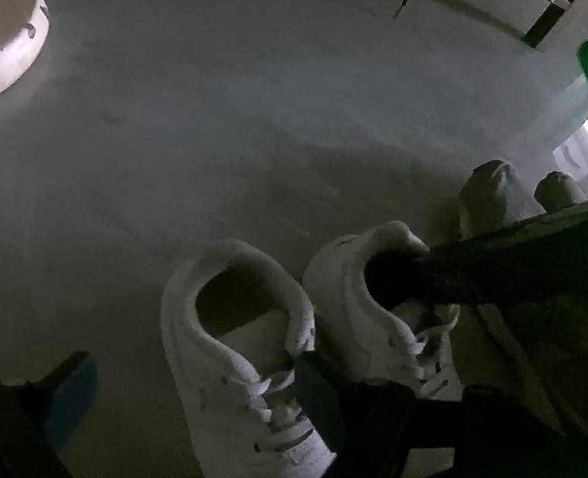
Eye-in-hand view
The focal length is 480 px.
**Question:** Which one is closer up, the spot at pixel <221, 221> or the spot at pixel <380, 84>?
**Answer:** spot at pixel <221, 221>

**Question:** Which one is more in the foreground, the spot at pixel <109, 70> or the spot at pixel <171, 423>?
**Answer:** spot at pixel <171, 423>

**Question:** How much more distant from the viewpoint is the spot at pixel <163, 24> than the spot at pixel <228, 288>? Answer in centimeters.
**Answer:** 12.5

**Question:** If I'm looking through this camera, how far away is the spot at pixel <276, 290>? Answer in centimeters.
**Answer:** 20.2

